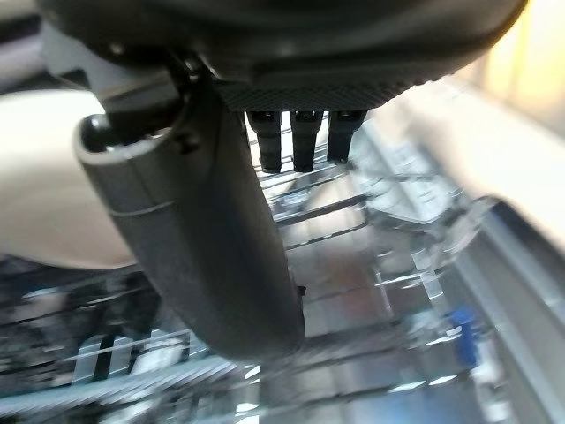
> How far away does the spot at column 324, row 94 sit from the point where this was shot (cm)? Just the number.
6.6
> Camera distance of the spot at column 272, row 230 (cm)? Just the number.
7.4
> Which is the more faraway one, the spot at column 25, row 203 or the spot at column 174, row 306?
spot at column 25, row 203
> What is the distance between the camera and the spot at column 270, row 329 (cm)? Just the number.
7.6
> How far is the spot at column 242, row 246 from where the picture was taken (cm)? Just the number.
6.1
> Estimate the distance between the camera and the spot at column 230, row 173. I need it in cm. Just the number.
5.6
